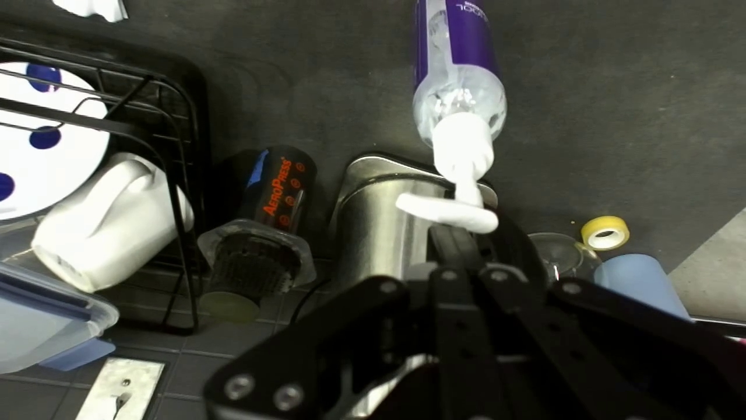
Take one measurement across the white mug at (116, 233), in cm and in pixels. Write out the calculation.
Physical span ≈ 7.8 cm
Endpoints: (79, 189), (143, 264)
Apparent span = √((143 − 79)² + (264 − 189)²) = 99 px
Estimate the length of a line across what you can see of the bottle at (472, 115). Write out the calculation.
Physical span ≈ 4.5 cm
Endpoints: (413, 111), (505, 118)
Apparent span = √((505 − 413)² + (118 − 111)²) = 92 px
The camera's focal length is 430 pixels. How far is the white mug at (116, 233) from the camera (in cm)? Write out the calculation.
Distance from the camera = focal length × physical span / apparent span = 430 × 7.8 / 99 = 33.9 cm
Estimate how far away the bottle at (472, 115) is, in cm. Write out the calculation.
Distance from the camera = focal length × physical span / apparent span = 430 × 4.5 / 92 = 21.0 cm
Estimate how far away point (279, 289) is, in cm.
37.7
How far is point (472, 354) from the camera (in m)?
0.09
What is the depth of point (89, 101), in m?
0.34
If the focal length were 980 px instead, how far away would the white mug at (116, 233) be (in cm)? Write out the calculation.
Distance from the camera = focal length × physical span / apparent span = 980 × 7.8 / 99 = 77.2 cm
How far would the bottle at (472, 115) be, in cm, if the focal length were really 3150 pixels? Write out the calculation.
Distance from the camera = focal length × physical span / apparent span = 3150 × 4.5 / 92 = 154.1 cm
